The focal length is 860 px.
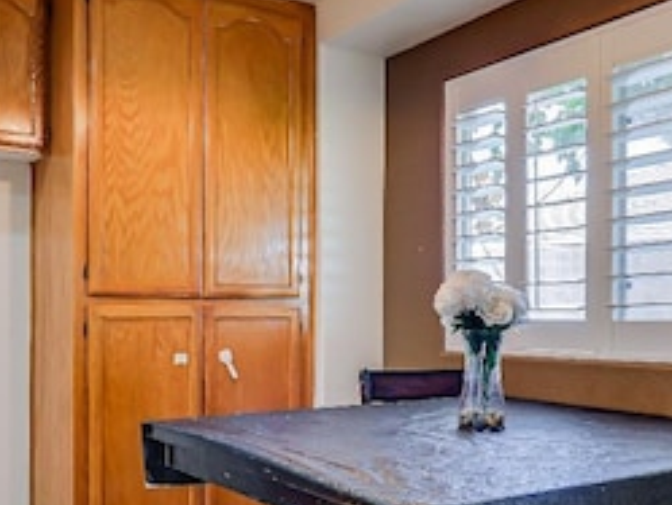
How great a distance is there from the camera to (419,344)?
3.50 meters

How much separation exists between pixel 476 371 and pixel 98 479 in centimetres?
159

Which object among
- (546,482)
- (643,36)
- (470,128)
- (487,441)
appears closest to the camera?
(546,482)

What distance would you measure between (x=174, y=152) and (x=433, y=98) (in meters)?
1.05

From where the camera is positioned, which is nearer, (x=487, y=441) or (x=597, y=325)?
(x=487, y=441)

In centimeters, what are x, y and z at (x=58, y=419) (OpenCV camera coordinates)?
(-100, 61, 321)

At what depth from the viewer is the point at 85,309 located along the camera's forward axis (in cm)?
311

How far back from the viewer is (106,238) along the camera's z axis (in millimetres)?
3152

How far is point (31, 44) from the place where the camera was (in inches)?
131

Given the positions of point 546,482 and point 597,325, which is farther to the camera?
point 597,325

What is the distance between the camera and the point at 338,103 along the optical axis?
145 inches

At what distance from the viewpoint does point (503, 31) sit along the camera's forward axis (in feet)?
10.2

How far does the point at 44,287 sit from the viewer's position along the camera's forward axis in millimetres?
3398

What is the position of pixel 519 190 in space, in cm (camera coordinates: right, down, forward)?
(65, -22, 299)

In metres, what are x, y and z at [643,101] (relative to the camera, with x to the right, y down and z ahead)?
(0.92, -0.45, 2.51)

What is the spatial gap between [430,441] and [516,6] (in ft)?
5.78

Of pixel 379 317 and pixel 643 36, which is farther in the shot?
pixel 379 317

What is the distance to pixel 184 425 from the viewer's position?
2179 mm

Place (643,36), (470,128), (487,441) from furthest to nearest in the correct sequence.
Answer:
(470,128) > (643,36) > (487,441)

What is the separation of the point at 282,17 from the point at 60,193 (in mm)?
1149

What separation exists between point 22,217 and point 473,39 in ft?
6.27

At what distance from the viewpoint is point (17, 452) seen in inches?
138

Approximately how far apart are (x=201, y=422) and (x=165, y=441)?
104mm
